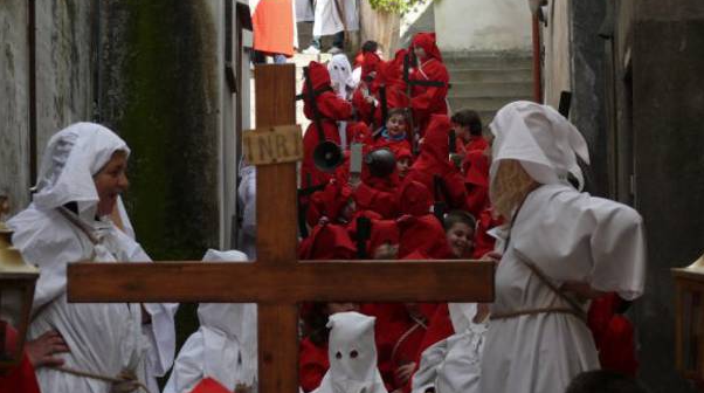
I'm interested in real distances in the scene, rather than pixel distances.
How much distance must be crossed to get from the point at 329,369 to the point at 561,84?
14.0 m

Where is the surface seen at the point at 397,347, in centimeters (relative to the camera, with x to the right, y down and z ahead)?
(27, 90, 1777)

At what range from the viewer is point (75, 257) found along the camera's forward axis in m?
12.0

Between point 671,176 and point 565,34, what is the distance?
31.5 feet

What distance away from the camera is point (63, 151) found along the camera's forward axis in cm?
1211

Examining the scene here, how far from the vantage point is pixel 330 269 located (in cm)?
922

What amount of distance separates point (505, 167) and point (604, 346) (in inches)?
30.9

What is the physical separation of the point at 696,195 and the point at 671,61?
2.82 ft

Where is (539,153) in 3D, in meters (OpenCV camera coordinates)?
(0.70, -0.16, 11.14)

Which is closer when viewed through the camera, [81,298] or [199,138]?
[81,298]

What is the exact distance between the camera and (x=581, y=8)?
26690mm

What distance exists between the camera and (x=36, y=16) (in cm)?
1607

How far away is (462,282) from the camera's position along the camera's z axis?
906 cm

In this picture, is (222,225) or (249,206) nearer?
(222,225)

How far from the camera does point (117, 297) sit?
30.5ft

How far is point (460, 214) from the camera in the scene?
17.7 m

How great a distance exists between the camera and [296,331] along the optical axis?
9261 mm

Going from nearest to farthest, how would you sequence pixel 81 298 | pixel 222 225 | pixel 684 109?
pixel 81 298 → pixel 684 109 → pixel 222 225

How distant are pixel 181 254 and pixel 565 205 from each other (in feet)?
33.2

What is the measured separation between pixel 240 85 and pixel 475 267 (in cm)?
2131

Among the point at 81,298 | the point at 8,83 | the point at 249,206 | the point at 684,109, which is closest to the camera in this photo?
the point at 81,298

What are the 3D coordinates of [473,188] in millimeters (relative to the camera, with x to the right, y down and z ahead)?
(1072, -67, 26370)
